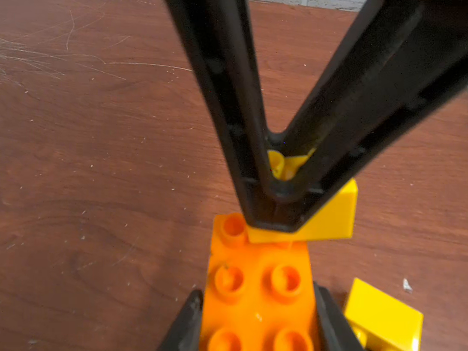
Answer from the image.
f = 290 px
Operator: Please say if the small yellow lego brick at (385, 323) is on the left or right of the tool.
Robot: right
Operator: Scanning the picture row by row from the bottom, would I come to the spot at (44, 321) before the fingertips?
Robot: yes
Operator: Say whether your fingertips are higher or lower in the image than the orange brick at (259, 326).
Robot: higher
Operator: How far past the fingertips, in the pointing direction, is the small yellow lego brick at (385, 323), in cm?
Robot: approx. 1.4cm
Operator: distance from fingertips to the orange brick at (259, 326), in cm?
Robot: approx. 1.3cm
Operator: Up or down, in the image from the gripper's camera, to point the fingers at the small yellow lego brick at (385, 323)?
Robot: down
